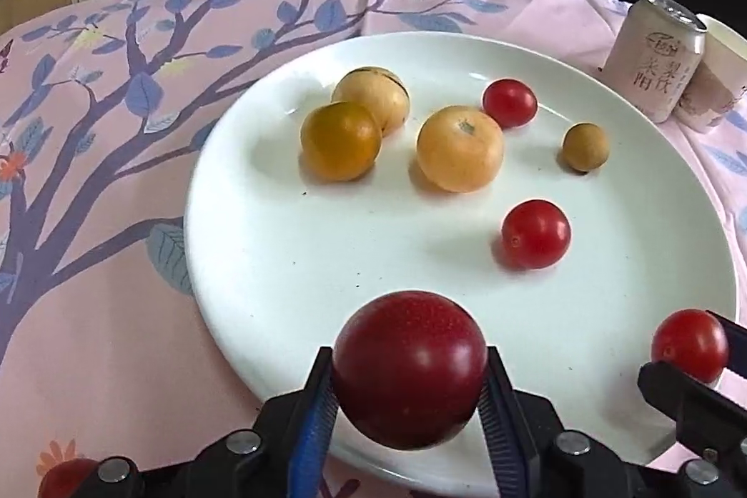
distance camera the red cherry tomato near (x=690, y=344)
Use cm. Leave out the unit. 12
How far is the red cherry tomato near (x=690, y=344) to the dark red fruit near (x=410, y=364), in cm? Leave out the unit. 10
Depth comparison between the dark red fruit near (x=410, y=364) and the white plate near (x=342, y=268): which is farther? white plate
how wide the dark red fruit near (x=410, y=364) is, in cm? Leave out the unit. 4
